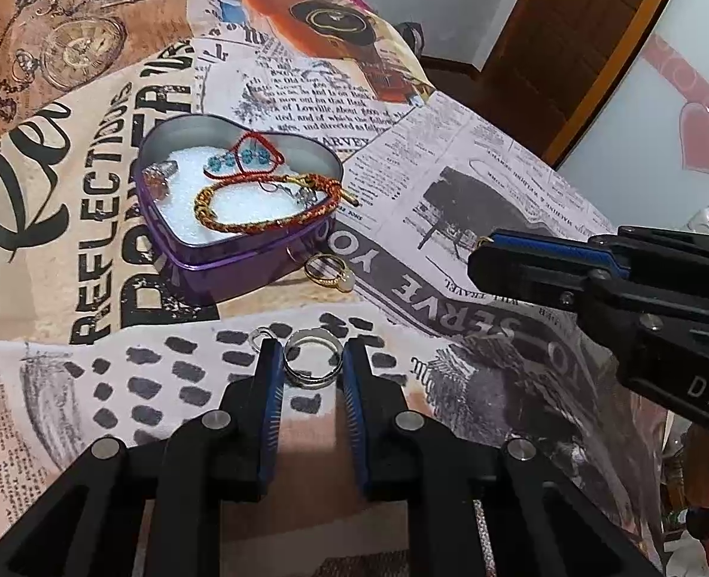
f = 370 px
Prompt: The spot at pixel (451, 227) nearer to the lens than the spot at pixel (385, 311)? Yes or no?
Response: no

Prompt: For this image, determine the depth of the spot at pixel (35, 143). (in m)
Response: 0.171 m

Prompt: Find the depth of the spot at pixel (534, 144). (in m)
Response: 1.716 m

Prompt: If I'm looking through this camera, how far away is the spot at pixel (131, 205), in m?
Response: 0.161 m

Prompt: Relative to the camera, is the spot at pixel (226, 449) nearer than the spot at pixel (236, 166)? Yes or no?
Response: yes

Prompt: I'm wondering how far the spot at pixel (131, 205) is from the spot at pixel (451, 227). (in m)
Response: 0.183 m

Prompt: Estimate, in the real 3D scene, the distance from the spot at pixel (35, 143) to the spot at pixel (385, 311). (in m)
Response: 0.262 m

